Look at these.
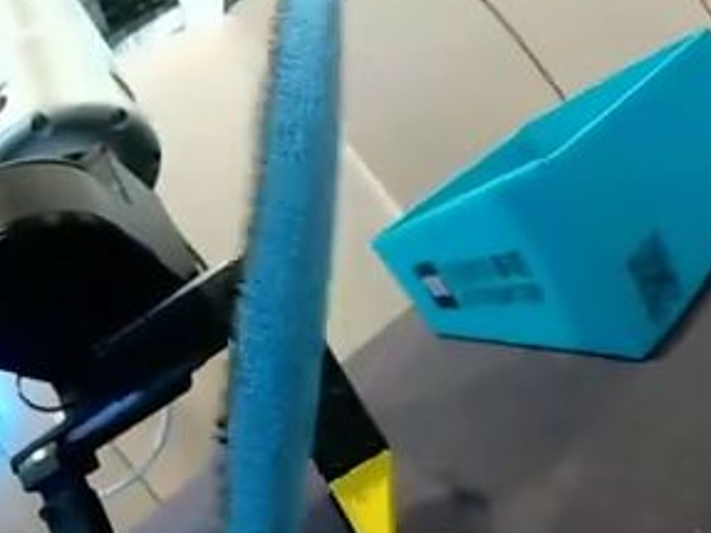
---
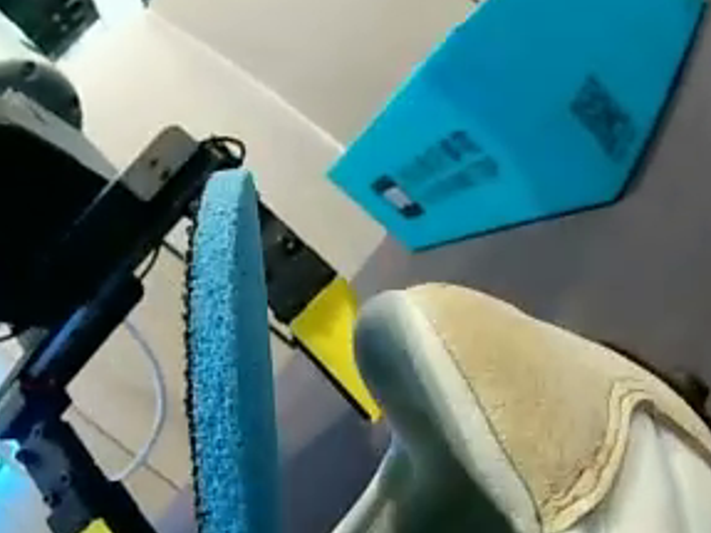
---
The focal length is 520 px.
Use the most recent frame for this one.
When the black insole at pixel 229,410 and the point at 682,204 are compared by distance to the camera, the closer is the black insole at pixel 229,410.
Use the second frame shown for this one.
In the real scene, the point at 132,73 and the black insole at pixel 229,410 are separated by 185.9 cm, point to point.
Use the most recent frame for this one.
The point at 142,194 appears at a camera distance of 15.3 cm.
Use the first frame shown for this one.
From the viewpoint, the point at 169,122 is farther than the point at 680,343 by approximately 128.9 cm.
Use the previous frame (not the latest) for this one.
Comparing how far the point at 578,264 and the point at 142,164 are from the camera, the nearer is the point at 142,164.
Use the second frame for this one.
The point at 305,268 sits 14.1 cm from the camera.
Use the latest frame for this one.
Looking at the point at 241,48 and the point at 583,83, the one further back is the point at 241,48.
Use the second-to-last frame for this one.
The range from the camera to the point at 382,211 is 188.5 cm.
